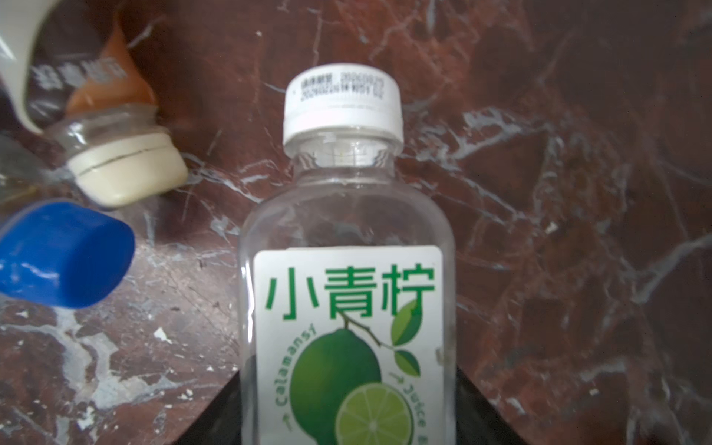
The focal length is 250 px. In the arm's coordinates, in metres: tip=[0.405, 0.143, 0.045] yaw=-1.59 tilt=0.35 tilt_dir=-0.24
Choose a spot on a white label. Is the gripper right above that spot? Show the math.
White label: pixel (345, 299)
Going straight down, the gripper lands at: (338, 318)
Gap right in the picture ≈ -0.003 m
Gap up in the picture ≈ 0.038 m
Picture right, in the arm's axes = (cos(yaw), sin(yaw)) = (cos(-1.59), sin(-1.59)) = (-0.019, -1.000)
Picture up, in the arm's axes = (-sin(yaw), cos(yaw)) = (1.000, -0.019)
Move = gap right × picture right + gap up × picture up = -0.003 × (-0.019, -1.000) + 0.038 × (1.000, -0.019) = (0.038, 0.002) m
Target = tip + move = (0.405, 0.143) + (0.038, 0.002) = (0.443, 0.145) m
Length of the move = √(0.038² + 0.002²) = 0.038 m
Lined up (within 0.02 m)? 0.038 ≥ 0.02, so no
